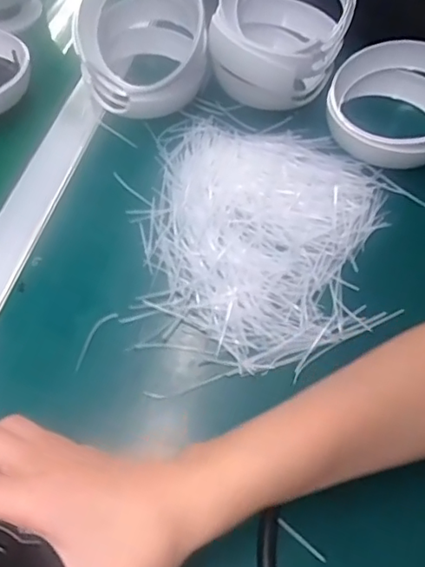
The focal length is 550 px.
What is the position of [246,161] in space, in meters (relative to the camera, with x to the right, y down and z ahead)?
(0.029, -0.106, 0.474)

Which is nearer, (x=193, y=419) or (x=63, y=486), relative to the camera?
(x=63, y=486)

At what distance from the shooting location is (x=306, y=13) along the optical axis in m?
0.544

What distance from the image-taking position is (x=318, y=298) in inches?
15.95

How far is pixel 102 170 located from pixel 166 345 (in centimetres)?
17.4

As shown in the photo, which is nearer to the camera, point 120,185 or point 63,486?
point 63,486

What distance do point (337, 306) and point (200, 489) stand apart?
7.49 inches

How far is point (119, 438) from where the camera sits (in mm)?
347

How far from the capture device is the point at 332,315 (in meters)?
0.401

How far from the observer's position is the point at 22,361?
0.369m

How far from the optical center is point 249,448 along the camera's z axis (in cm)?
27.9

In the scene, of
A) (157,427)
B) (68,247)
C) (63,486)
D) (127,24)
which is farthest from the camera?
(127,24)

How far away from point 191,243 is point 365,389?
6.96 inches

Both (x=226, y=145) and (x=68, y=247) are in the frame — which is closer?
(x=68, y=247)

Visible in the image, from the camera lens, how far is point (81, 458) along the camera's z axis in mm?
273

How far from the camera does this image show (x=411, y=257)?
0.436 meters

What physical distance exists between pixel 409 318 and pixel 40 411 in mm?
264

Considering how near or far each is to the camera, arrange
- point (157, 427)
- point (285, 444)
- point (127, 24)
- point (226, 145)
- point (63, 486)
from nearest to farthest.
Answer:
point (63, 486) → point (285, 444) → point (157, 427) → point (226, 145) → point (127, 24)

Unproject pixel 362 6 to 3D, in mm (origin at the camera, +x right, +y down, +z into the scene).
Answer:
(157, -289, 571)

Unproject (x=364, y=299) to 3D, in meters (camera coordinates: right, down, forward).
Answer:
(0.112, 0.011, 0.414)

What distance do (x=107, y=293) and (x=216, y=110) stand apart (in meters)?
0.220

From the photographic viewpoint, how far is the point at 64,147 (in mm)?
526

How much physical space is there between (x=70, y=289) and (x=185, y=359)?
10.2cm
